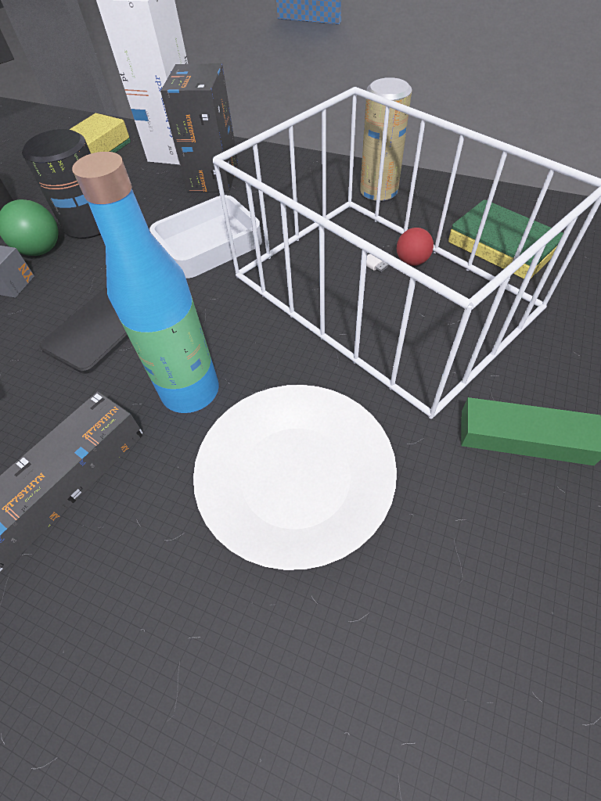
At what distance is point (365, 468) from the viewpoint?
15.73 inches

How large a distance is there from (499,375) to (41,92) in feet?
9.40

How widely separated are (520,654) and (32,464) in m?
0.40

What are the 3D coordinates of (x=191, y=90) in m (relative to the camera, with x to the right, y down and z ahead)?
(-0.133, -0.379, 0.564)

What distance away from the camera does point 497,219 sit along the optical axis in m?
0.56

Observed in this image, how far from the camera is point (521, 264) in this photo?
34.0 cm

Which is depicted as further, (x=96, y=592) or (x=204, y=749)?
(x=96, y=592)

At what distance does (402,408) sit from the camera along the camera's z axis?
1.460 feet

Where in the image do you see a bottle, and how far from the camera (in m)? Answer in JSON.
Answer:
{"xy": [148, 289], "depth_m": 0.333}

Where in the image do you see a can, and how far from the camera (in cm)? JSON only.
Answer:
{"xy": [375, 138], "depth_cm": 57.2}

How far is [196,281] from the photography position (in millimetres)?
563

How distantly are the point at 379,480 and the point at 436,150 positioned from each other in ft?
6.17

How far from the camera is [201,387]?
0.43m

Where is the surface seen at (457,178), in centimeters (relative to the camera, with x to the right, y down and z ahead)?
(22.6, -31.9, 66.5)

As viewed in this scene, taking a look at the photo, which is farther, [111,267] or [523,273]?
[523,273]

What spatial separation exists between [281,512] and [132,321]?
194 mm

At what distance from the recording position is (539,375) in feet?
1.51

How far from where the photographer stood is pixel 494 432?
39.9 centimetres

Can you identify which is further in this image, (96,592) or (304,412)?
(304,412)
